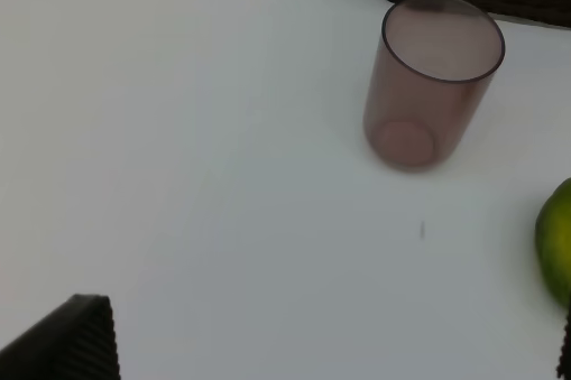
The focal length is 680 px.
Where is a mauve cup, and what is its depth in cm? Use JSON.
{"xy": [441, 51], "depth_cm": 40.5}
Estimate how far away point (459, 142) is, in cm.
45.4
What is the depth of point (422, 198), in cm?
42.5
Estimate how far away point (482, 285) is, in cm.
39.3
